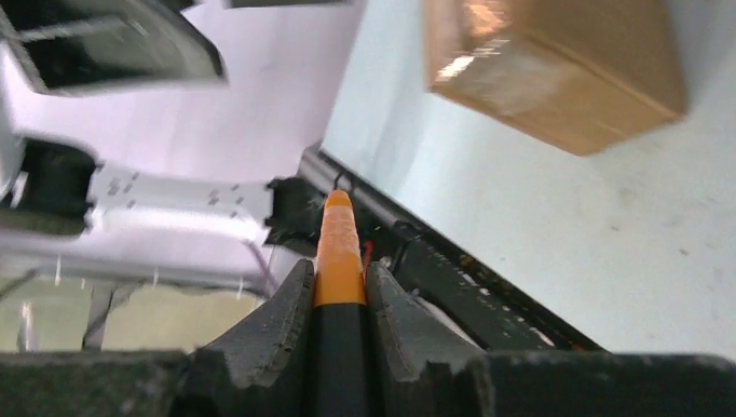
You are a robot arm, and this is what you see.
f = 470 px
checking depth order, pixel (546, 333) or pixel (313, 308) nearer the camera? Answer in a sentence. Pixel (313, 308) is the nearer one.
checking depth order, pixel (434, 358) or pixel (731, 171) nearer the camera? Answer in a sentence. Pixel (434, 358) is the nearer one.
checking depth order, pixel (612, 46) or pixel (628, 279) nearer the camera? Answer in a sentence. Pixel (612, 46) is the nearer one.
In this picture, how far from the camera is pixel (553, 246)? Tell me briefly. Approximately 389 mm.
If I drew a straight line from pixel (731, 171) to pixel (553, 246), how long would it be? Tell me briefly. approx 131 mm
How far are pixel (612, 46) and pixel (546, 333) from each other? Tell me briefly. Best guess: 222 mm.
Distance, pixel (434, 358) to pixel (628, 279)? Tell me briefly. About 311 mm apart.
